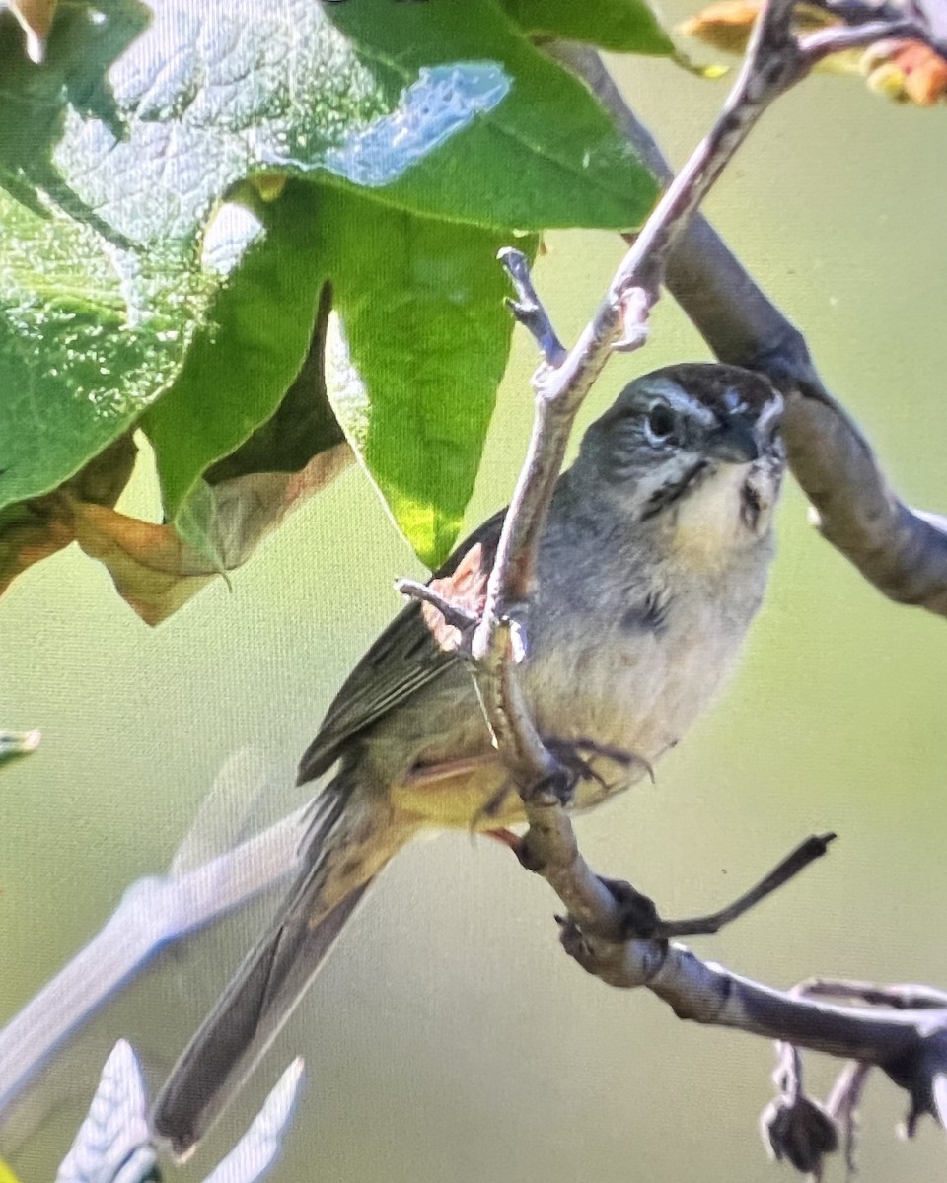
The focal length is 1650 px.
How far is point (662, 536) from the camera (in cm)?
23.1
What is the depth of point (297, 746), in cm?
24.7
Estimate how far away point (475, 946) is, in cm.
24.3
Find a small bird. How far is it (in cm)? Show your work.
Position in the image: (578, 682)
Edge pixels: (158, 1132), (779, 398)
Span in the image = √((779 − 158)² + (1132 − 398)²) = 961 px
Physical span ≈ 13.5 cm
Distance from the camera = focal length × physical span / span in the image = 1650 × 13.5 / 961 = 23.2 cm
